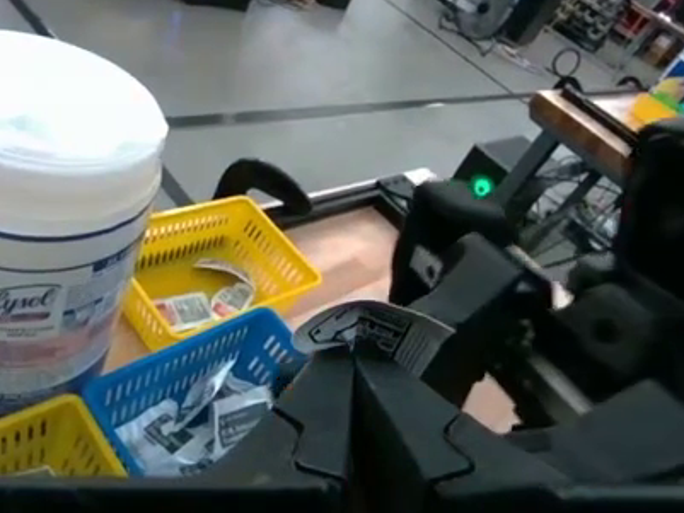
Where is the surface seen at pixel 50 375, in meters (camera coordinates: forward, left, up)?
(0.269, 0.150, -0.061)

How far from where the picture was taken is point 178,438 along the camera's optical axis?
0.339 metres

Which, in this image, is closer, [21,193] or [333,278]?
[21,193]

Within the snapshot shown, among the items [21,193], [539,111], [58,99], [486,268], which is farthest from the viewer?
[539,111]

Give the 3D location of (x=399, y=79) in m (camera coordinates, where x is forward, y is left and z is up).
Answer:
(3.685, -0.369, 1.153)

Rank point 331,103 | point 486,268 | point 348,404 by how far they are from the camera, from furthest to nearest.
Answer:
1. point 331,103
2. point 486,268
3. point 348,404

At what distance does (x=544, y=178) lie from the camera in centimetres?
205.7

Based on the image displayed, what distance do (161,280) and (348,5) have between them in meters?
4.451

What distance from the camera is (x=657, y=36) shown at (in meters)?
5.043

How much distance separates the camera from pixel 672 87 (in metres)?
2.163

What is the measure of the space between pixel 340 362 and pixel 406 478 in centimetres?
3.0

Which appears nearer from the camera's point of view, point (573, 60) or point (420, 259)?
point (420, 259)

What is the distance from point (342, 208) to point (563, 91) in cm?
126.9

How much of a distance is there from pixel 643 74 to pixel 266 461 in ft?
19.391

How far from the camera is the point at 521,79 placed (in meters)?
4.969

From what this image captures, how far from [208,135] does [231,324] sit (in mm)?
2014

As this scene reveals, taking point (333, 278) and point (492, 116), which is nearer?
point (333, 278)

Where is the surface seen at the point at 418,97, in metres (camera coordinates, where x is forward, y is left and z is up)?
(3.596, -0.478, 1.004)

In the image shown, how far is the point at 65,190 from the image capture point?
0.201 m

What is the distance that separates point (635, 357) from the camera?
153 mm

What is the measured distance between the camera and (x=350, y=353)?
99mm

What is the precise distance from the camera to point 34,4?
2435mm

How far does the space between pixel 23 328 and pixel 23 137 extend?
91 mm
